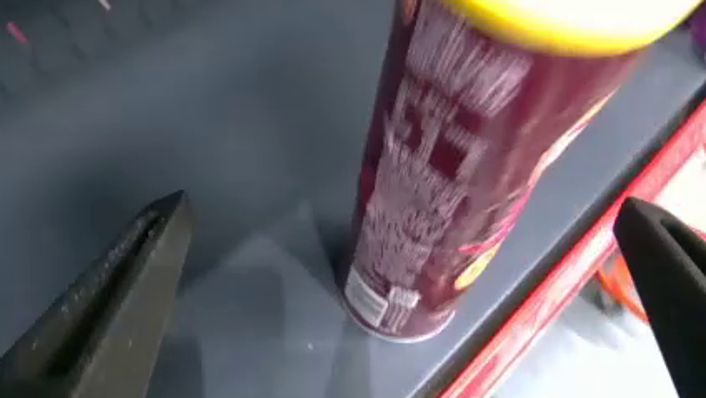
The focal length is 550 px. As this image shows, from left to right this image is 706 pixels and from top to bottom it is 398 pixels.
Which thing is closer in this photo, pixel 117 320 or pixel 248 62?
pixel 117 320

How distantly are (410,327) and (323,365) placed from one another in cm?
4.5

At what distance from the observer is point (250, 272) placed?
267mm

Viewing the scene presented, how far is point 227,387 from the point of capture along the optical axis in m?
0.237

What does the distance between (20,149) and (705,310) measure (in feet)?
1.022

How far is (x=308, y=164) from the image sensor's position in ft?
1.024

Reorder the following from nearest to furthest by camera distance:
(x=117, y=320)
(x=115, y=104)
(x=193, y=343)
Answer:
(x=117, y=320) → (x=193, y=343) → (x=115, y=104)

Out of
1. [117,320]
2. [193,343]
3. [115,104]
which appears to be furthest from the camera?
[115,104]

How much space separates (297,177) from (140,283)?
0.213 meters

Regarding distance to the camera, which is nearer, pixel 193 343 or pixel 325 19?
pixel 193 343

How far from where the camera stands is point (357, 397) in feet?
0.799

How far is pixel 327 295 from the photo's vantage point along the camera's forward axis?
0.268m

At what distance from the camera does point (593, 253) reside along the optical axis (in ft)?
1.089

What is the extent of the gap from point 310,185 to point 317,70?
0.299ft

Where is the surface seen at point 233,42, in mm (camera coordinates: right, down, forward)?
(-76, -99, 354)

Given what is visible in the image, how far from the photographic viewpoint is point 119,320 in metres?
0.085

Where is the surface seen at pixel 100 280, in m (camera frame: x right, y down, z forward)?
(-0.044, 0.014, 0.092)

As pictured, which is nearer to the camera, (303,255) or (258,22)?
(303,255)

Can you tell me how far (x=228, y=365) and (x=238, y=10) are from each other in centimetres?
23.7

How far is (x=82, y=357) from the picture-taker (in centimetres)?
7.6

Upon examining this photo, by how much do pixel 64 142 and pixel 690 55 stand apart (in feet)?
1.516

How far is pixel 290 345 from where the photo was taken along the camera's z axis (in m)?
0.251

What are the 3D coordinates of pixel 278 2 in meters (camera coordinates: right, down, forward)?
(-0.051, -0.132, 0.378)
